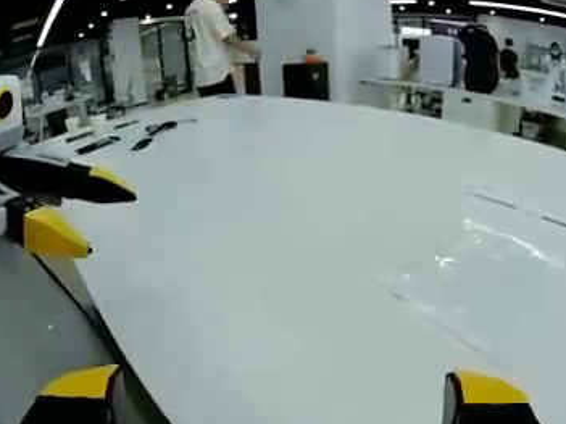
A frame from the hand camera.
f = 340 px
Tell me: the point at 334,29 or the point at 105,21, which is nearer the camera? The point at 334,29
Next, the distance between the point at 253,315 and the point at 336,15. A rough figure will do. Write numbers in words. Two hundred ninety-nine centimetres
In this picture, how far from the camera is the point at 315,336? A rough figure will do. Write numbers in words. Twenty-nine centimetres
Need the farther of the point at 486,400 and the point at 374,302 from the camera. The point at 374,302
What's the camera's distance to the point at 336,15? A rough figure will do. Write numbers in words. Two hundred sixty-two centimetres
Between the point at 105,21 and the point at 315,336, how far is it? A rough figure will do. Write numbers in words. Seven hundred thirty-seven centimetres
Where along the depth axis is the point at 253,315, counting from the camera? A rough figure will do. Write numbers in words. Thirty-two centimetres
